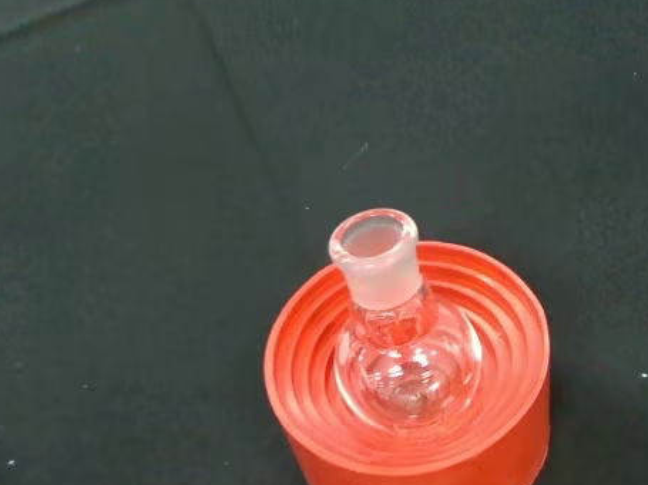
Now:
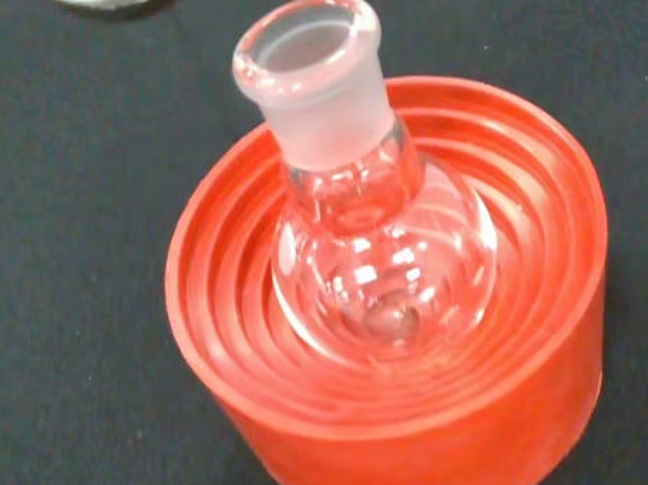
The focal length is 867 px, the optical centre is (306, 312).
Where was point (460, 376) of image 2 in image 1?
[451, 440]
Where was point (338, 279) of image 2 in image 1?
[378, 373]
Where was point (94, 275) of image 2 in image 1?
[196, 346]
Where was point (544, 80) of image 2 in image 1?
[528, 235]
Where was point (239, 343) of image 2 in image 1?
[309, 406]
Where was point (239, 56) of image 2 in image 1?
[334, 240]
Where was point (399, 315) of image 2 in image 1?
[415, 398]
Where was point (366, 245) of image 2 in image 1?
[398, 354]
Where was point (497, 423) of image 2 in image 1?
[472, 471]
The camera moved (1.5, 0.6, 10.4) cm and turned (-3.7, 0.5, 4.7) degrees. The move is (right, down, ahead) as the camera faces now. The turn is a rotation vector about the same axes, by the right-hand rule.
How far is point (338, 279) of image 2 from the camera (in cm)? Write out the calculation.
In image 1: (378, 373)
Lens distortion: small
Without the rotation = (378, 373) rotated by (3.7, -0.5, -4.7) degrees = (373, 311)
Disparity in x = 373 - 338 = 35 px
Pixels from centre = 373 - 306 = 67 px
Depth = (focal length * move right - pixels from centre * move ahead) / disparity = (867 * 1.5 - 67 * 10.4) / 35 = (1300.5 - 696.8) / 35 = 603.7 / 35 = 17.2 cm
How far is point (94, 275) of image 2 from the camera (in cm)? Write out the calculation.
In image 1: (196, 346)
Lens distortion: small
Without the rotation = (196, 346) rotated by (3.7, -0.5, -4.7) degrees = (189, 299)
Disparity in x = 189 - 94 = 95 px
Pixels from centre = 189 - 306 = -117 px
Depth = (focal length * move right - pixels from centre * move ahead) / disparity = (867 * 1.5 - (-117) * 10.4) / 95 = (1300.5 - (-1216.8)) / 95 = 2517.3 / 95 = 26.5 cm
